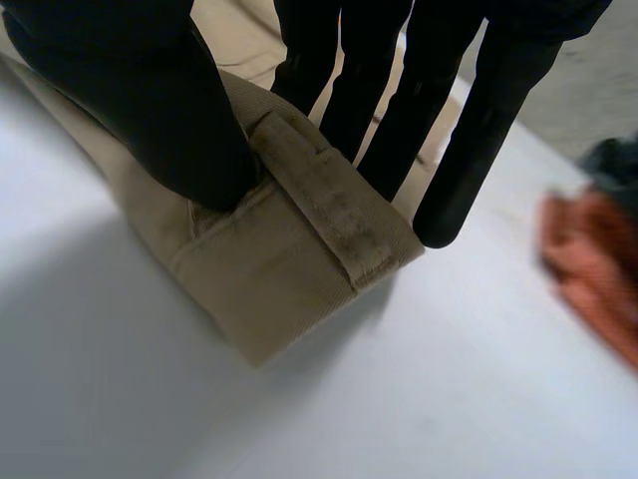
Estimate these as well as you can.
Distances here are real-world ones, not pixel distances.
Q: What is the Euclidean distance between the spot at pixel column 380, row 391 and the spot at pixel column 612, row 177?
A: 28.4 centimetres
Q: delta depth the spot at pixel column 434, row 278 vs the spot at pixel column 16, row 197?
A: 7.8 centimetres
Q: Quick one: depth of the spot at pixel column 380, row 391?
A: 13.4 centimetres
